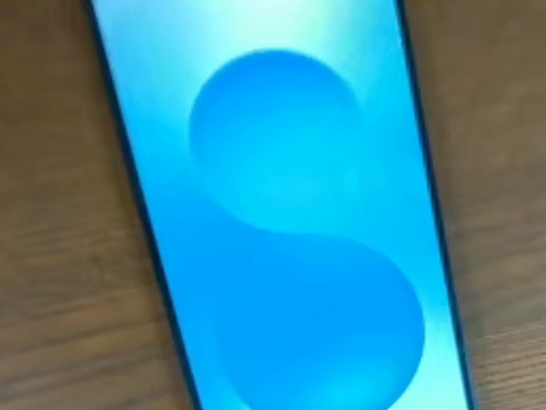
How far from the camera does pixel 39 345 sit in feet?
0.641

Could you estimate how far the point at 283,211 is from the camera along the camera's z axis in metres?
0.182

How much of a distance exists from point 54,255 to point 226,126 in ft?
0.186

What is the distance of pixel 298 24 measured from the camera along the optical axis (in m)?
0.176

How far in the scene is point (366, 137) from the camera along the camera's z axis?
0.179 metres

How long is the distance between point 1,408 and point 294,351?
7.9 cm

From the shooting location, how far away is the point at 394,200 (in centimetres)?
18.0

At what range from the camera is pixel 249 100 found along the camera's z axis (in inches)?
7.04

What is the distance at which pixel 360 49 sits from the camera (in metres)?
0.177

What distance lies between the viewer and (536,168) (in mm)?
187

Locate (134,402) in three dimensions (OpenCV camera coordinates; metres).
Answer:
(-0.037, 0.054, 0.197)

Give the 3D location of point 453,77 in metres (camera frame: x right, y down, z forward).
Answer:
(0.049, -0.035, 0.185)

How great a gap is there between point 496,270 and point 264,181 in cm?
7.0

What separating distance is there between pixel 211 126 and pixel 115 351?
0.218ft

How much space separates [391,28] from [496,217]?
0.059 metres

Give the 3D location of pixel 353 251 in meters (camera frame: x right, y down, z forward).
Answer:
(0.022, 0.012, 0.182)

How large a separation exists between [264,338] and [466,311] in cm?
5.8

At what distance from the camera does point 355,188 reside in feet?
0.592
